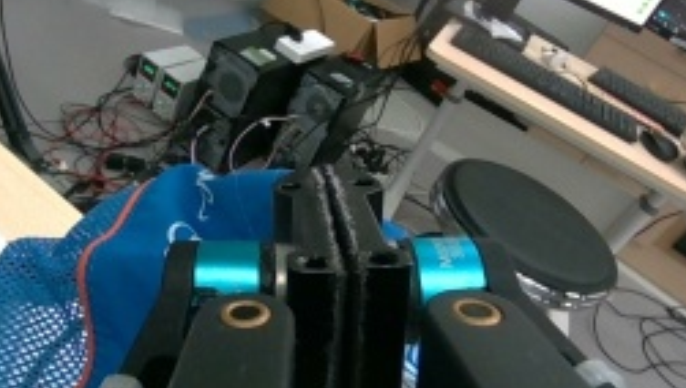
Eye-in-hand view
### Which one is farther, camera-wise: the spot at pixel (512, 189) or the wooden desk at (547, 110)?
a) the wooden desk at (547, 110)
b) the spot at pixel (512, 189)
a)

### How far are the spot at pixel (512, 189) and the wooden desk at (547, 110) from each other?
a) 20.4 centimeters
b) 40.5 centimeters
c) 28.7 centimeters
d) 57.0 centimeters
c)

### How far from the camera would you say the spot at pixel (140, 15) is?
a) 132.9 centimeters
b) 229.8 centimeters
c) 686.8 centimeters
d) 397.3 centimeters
b)

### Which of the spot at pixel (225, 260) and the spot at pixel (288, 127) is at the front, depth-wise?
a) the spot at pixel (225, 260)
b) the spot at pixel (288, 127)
a)

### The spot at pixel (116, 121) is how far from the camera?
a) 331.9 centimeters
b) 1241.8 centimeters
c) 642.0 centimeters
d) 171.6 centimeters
d)

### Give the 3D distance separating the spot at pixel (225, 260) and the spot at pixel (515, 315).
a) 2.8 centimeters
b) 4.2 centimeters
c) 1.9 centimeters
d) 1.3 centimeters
b)

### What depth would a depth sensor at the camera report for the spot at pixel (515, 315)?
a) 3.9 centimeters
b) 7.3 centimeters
b)

